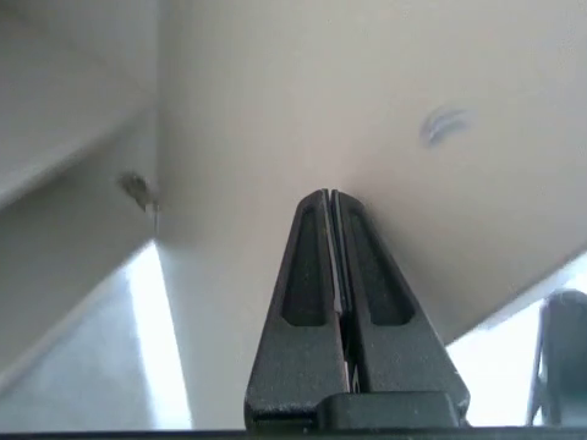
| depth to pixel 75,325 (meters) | 0.666 |
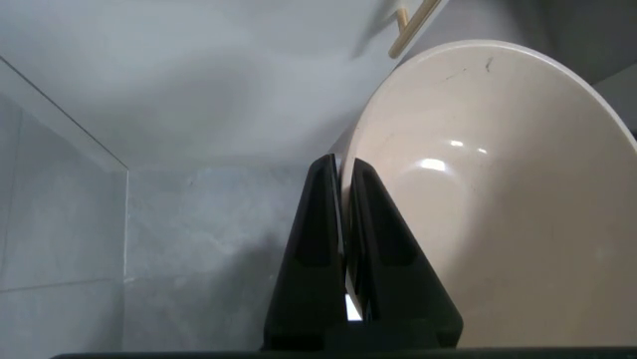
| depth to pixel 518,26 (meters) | 0.615 |
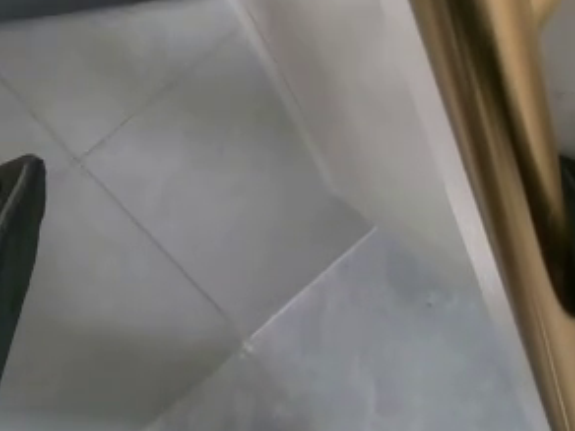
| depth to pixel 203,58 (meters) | 0.615 |
